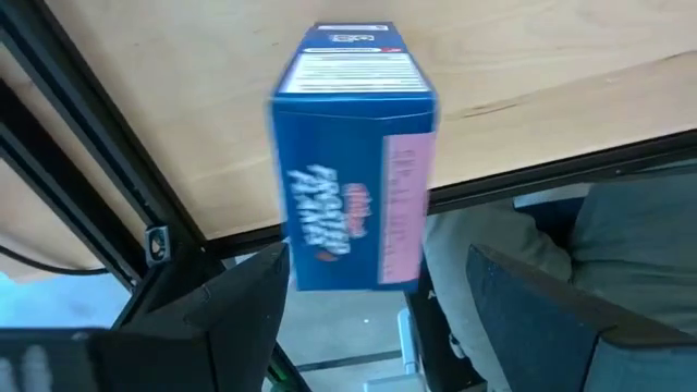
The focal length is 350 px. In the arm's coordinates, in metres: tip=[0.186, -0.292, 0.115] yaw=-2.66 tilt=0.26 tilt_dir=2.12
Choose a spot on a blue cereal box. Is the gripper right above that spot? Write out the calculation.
Blue cereal box: at (354, 163)
Where the gripper would land: (382, 250)
Offset right in the image ≈ -0.009 m
Offset up in the image ≈ 0.032 m
Image right, in the arm's axes = (cos(yaw), sin(yaw)) = (cos(-2.66), sin(-2.66)) = (-0.886, -0.463)
Image up, in the arm's axes = (-sin(yaw), cos(yaw)) = (0.463, -0.886)
Move = offset right × image right + offset up × image up = -0.009 × (-0.886, -0.463) + 0.032 × (0.463, -0.886) = (0.023, -0.024) m
New position = tip + move = (0.186, -0.292) + (0.023, -0.024) = (0.209, -0.316) m
Length of the move = √(0.023² + (-0.024)²) = 0.033 m
Lined up (within 0.02 m)? 0.033 ≥ 0.02, so no
